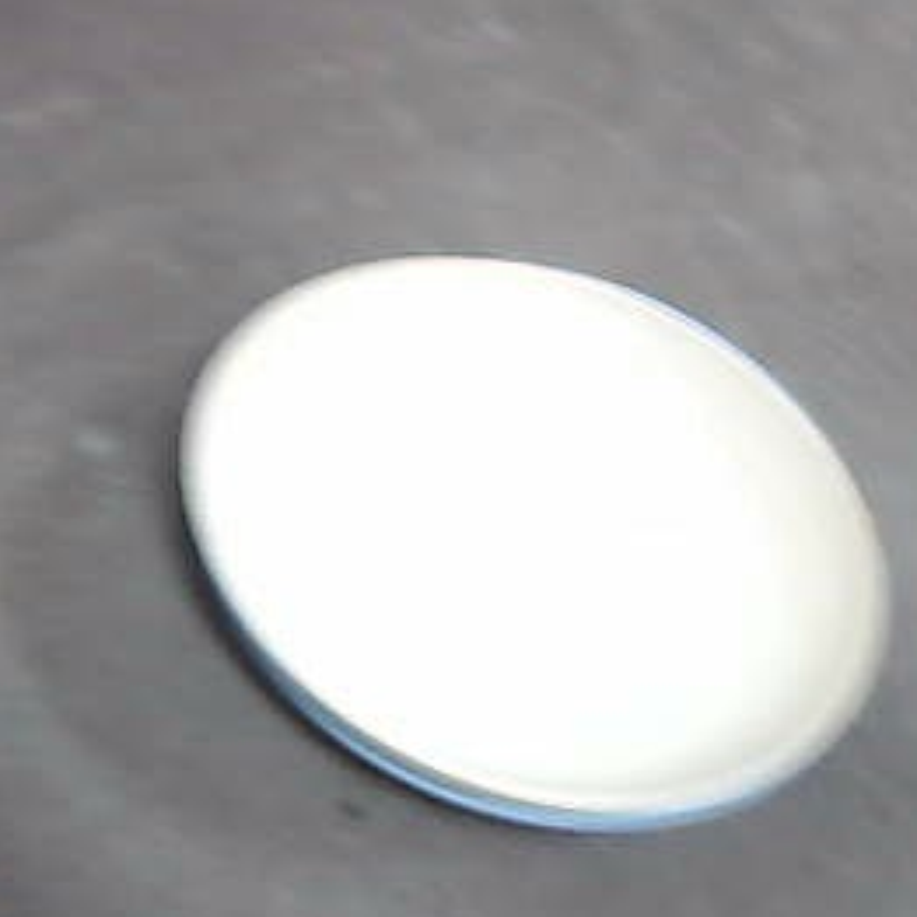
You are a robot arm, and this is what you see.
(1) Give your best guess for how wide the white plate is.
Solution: It's about 8.5 inches across.
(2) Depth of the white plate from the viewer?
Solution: 19.0 inches or so.
